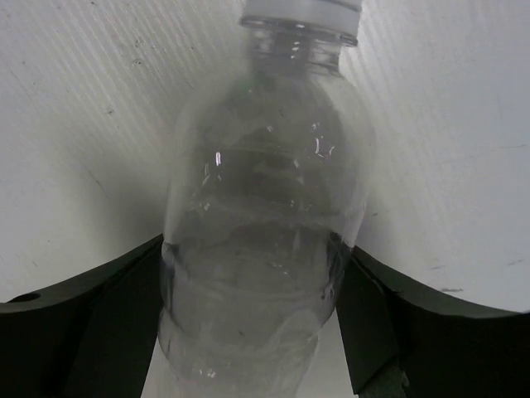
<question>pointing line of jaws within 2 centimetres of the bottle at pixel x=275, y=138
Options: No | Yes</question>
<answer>No</answer>
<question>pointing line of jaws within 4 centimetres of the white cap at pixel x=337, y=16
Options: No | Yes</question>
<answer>No</answer>
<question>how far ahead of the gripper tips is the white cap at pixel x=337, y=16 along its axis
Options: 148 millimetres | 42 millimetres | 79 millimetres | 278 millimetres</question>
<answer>42 millimetres</answer>
